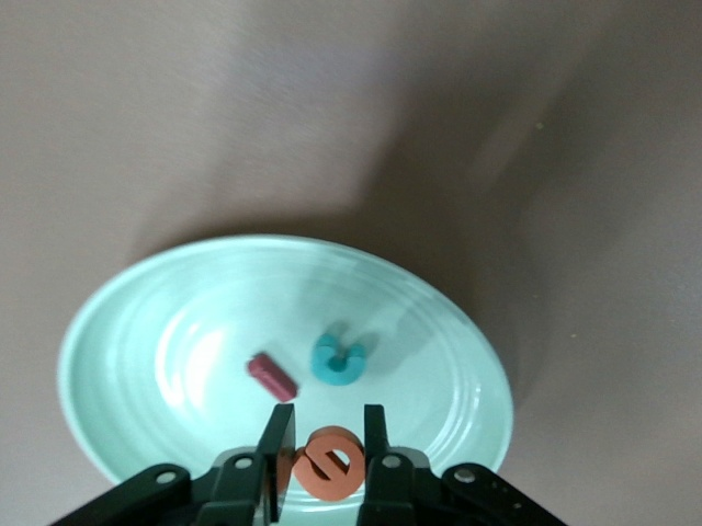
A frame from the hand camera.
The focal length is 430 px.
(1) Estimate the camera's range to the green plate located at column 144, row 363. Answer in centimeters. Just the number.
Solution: 19.8
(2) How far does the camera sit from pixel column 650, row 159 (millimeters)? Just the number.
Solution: 152
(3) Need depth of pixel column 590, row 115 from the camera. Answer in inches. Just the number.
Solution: 5.7
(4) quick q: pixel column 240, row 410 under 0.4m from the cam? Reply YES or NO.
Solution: YES
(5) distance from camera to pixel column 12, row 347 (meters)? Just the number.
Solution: 0.205
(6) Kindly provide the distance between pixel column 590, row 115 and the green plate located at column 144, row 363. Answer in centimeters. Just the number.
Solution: 21.1
